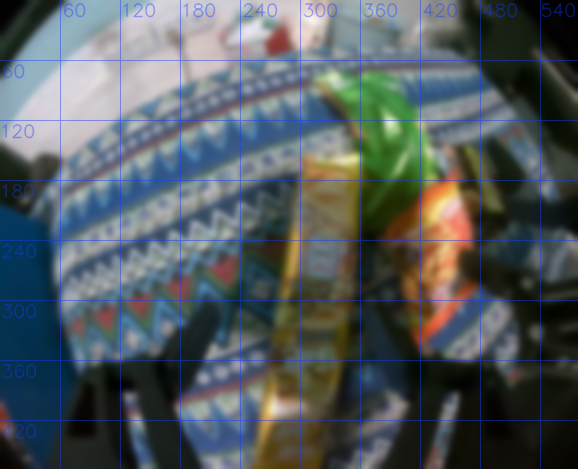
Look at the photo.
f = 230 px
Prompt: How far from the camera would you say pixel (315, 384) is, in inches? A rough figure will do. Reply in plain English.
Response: It's 4 in away.

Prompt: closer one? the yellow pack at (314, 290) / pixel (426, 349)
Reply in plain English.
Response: Pixel (426, 349) is in front.

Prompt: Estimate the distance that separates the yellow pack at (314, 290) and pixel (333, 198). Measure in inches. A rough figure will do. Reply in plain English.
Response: About 2 in, straight-line.

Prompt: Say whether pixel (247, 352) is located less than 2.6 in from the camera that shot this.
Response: No.

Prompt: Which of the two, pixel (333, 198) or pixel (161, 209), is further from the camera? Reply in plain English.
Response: I think pixel (161, 209).

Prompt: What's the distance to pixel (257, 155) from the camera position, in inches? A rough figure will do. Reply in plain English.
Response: Pixel (257, 155) sits about 7 in away.

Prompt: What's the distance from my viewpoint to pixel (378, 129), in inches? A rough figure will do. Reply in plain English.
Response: Looks like 5 in.

